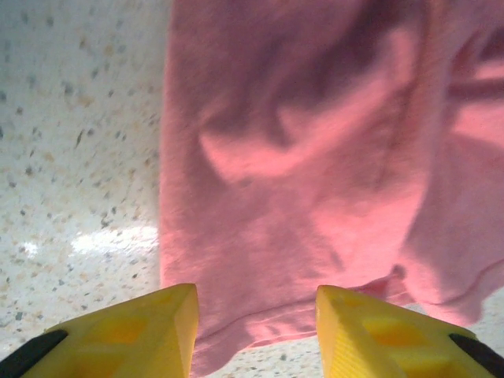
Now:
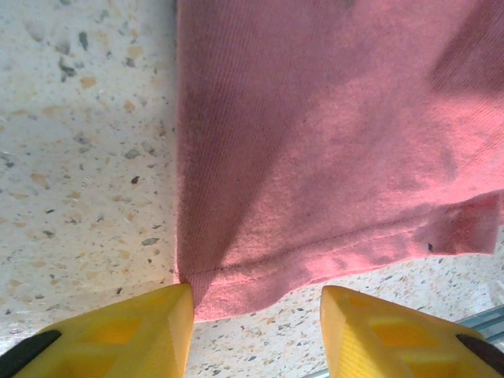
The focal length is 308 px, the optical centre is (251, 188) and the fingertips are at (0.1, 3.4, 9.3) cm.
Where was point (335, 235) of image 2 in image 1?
[264, 309]
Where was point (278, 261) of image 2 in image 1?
[227, 330]
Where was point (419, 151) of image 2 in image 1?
[315, 253]
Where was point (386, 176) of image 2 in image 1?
[295, 269]
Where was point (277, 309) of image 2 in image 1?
[234, 366]
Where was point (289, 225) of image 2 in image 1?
[231, 304]
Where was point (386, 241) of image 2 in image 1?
[306, 314]
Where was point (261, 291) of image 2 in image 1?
[218, 354]
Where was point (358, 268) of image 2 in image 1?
[289, 334]
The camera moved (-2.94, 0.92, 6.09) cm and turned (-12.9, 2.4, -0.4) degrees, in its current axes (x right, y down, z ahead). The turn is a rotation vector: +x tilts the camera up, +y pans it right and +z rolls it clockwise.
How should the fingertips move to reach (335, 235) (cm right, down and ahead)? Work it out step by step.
In image 1: (264, 309)
Lens distortion: small
Corrected for the turn = (264, 309) rotated by (12.9, -2.4, 0.4) degrees = (250, 234)
Parallax in x = 250 - 335 = -85 px
Pixels from centre = 250 - 251 = -1 px
Depth = (focal length * move right - pixels from centre * move ahead) / parallax = (308 * (-2.94) - (-1) * 6.09) / (-85) = (-905.52 - (-6.09)) / (-85) = -899.43 / (-85) = 10.6 cm
Right of the camera = (x - centre x) * depth / focal length = (335 - 251) * 10.6 / 308 = 2.9 cm
Down from the camera = (y - centre y) * depth / focal length = (235 - 188) * 10.6 / 308 = 1.6 cm
From the fingertips = (right, down, depth) - fingertips = (2.9, 1.6, 10.6) - (0.1, 3.4, 9.3) = (2.8, -1.8, 1.3) cm
Between the fingers? no
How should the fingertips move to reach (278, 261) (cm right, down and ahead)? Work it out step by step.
In image 1: (227, 330)
Lens distortion: small
Corrected for the turn = (227, 330) rotated by (12.9, -2.4, 0.4) degrees = (215, 253)
Parallax in x = 215 - 278 = -63 px
Pixels from centre = 215 - 251 = -36 px
Depth = (focal length * move right - pixels from centre * move ahead) / parallax = (308 * (-2.94) - (-36) * 6.09) / (-63) = (-905.52 - (-219.24)) / (-63) = -686.28 / (-63) = 10.9 cm
Right of the camera = (x - centre x) * depth / focal length = (278 - 251) * 10.9 / 308 = 1.0 cm
Down from the camera = (y - centre y) * depth / focal length = (261 - 188) * 10.9 / 308 = 2.6 cm
From the fingertips = (right, down, depth) - fingertips = (1.0, 2.6, 10.9) - (0.1, 3.4, 9.3) = (0.9, -0.8, 1.6) cm
Between the fingers? no
